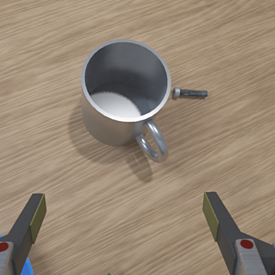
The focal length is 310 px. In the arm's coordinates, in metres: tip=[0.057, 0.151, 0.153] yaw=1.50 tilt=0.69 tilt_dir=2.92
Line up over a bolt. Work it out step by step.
Bolt: at (188, 93)
Where the gripper would land if it went straight down: (104, 216)
Error right in the picture ≈ 0.094 m
Error up in the picture ≈ 0.136 m
Picture right, in the arm's axes = (cos(yaw), sin(yaw)) = (cos(1.50), sin(1.50)) = (0.071, 0.997)
Picture up, in the arm's axes = (-sin(yaw), cos(yaw)) = (-0.997, 0.071)
Move = error right × picture right + error up × picture up = 0.094 × (0.071, 0.997) + 0.136 × (-0.997, 0.071) = (-0.129, 0.103) m
Target = tip + move = (0.057, 0.151) + (-0.129, 0.103) = (-0.072, 0.254) m
Length of the move = √((-0.129)² + 0.103²) = 0.165 m
Lined up before moving (within 0.02 m)? 0.165 ≥ 0.02, so no
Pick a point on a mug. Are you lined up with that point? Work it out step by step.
Mug: at (125, 94)
Where the gripper would land if it went straight down: (104, 216)
Error right in the picture ≈ 0.022 m
Error up in the picture ≈ 0.133 m
Picture right, in the arm's axes = (cos(yaw), sin(yaw)) = (cos(1.50), sin(1.50)) = (0.071, 0.997)
Picture up, in the arm's axes = (-sin(yaw), cos(yaw)) = (-0.997, 0.071)
Move = error right × picture right + error up × picture up = 0.022 × (0.071, 0.997) + 0.133 × (-0.997, 0.071) = (-0.131, 0.031) m
Target = tip + move = (0.057, 0.151) + (-0.131, 0.031) = (-0.074, 0.182) m
Length of the move = √((-0.131)² + 0.031²) = 0.135 m
Lined up (within 0.02 m)? 0.135 ≥ 0.02, so no
